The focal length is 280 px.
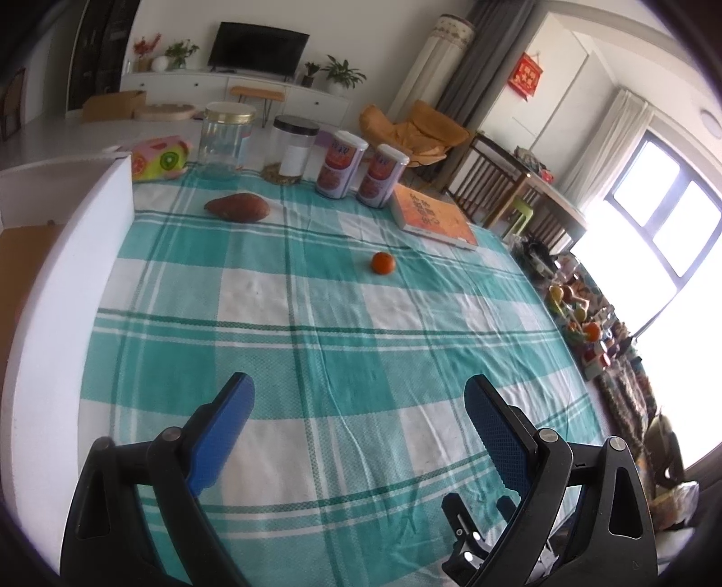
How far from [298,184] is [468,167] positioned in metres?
2.174

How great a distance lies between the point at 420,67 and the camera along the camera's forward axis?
190.9 centimetres

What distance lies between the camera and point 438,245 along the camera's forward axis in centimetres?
54.0

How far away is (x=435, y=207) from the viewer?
601 mm

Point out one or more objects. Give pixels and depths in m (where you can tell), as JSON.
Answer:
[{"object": "book", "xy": [431, 216], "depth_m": 0.563}, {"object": "white board", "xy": [57, 290]}, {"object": "sweet potato", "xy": [236, 207], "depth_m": 0.341}, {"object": "checked tablecloth", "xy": [315, 316], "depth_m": 0.309}]

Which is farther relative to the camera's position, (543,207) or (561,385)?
(543,207)

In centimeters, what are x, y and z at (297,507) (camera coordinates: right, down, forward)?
(-4.8, 16.7, 17.4)

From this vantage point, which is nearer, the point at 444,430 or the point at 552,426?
the point at 444,430

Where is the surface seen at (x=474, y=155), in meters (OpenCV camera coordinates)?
(1.014, -1.240, 2.037)

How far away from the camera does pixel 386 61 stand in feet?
6.562

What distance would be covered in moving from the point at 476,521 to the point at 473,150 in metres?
2.526

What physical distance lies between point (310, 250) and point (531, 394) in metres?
0.411

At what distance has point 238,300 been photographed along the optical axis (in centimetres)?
28.2

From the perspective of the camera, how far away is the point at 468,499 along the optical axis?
0.730 ft

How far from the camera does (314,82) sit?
6.740 ft

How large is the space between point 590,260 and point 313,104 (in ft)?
10.921

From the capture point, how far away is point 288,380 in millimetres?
248

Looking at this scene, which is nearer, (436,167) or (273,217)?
(273,217)
